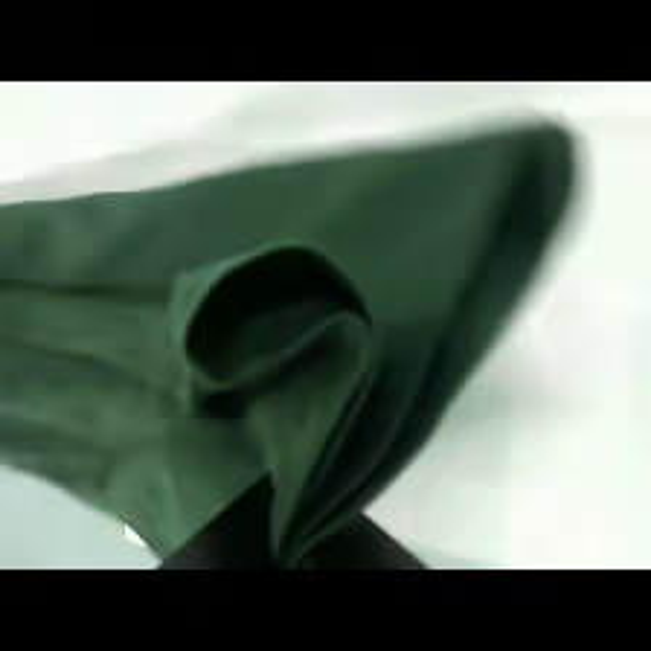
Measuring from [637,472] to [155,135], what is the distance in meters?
0.258

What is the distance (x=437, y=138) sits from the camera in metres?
0.250

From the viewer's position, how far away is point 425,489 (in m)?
0.300

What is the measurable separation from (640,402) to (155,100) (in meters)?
0.249

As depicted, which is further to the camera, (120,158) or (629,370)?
(120,158)

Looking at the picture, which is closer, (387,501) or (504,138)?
(504,138)

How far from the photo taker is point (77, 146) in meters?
0.359

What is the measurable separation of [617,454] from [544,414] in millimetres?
29

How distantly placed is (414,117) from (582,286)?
0.286ft

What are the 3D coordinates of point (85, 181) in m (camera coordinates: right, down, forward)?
(-0.107, -0.098, 0.361)

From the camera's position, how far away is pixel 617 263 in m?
0.228

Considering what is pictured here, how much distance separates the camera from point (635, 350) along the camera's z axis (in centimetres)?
23.3

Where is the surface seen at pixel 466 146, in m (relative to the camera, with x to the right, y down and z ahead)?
(0.066, -0.077, 0.239)

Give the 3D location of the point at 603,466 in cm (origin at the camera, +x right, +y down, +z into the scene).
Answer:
(12.2, 4.0, 25.4)

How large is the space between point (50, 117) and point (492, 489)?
298 millimetres

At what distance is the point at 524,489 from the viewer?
27.4cm

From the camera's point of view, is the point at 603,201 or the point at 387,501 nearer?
the point at 603,201

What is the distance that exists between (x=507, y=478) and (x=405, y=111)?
0.152 metres

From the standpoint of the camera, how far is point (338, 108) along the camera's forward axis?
0.868 ft

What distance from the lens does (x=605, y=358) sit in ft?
0.786

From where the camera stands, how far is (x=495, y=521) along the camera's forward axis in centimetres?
28.7
